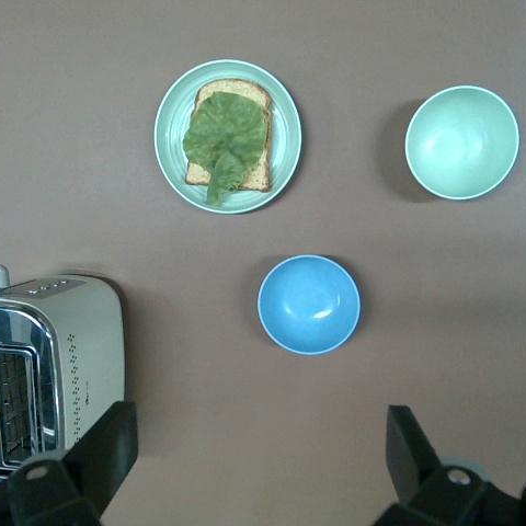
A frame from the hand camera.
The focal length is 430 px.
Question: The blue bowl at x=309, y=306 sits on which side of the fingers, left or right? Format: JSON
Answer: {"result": "right"}

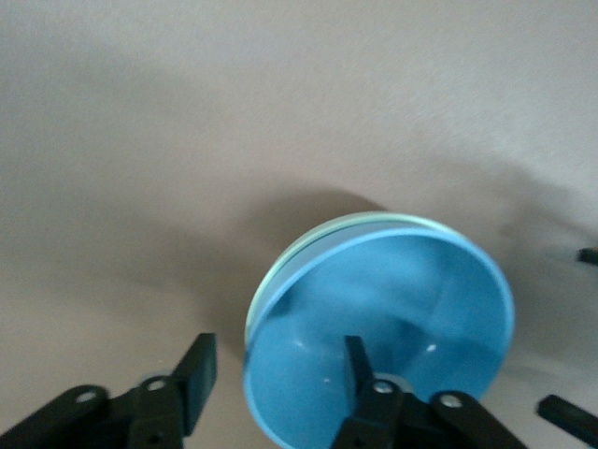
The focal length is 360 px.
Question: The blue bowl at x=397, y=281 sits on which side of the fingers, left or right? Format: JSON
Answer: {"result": "right"}

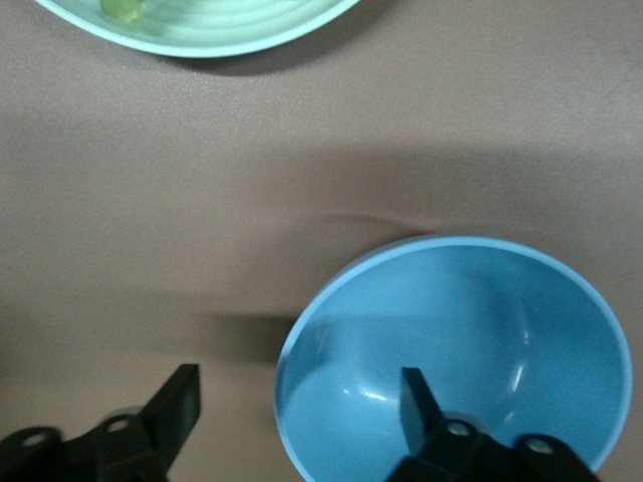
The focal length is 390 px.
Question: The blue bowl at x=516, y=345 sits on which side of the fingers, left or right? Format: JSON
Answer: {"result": "right"}

